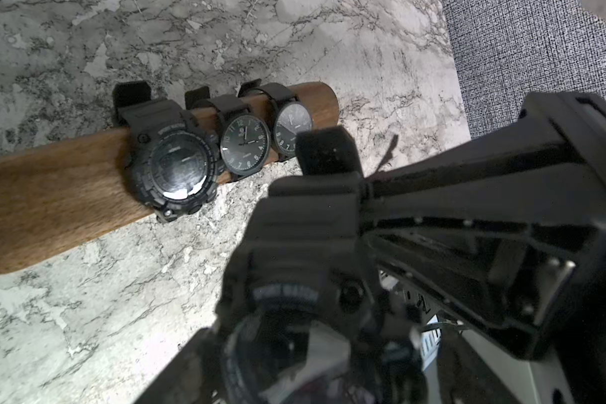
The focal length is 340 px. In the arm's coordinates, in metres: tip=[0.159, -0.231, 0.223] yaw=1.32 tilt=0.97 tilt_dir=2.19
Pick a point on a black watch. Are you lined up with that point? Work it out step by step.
Black watch: pixel (175, 168)
Going straight down, the gripper lands at: (320, 342)
Gap right in the picture ~ -0.004 m
Gap up in the picture ~ 0.060 m
Picture right, in the arm's axes = (cos(yaw), sin(yaw)) = (cos(1.32), sin(1.32)) = (0.248, 0.969)
Picture up, in the arm's axes = (-sin(yaw), cos(yaw)) = (-0.969, 0.248)
Move = gap right * picture right + gap up * picture up = -0.004 * (0.248, 0.969) + 0.060 * (-0.969, 0.248) = (-0.059, 0.011) m
Target = tip + move = (0.159, -0.231) + (-0.059, 0.011) = (0.100, -0.220) m
Length of the move = sqrt((-0.059)**2 + 0.011**2) = 0.060 m
Lined up (within 0.02 m)? 0.060 >= 0.02, so no
